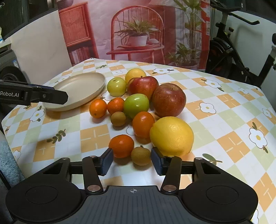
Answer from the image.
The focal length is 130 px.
- the fruit seen at (136, 107) depth from viewpoint: 0.218 m
- depth to the point at (93, 61): 0.597 m
- camera depth of the point at (155, 74): 0.391 m
- farther from camera (the point at (80, 165) vs the point at (84, 84)): The point at (84, 84)
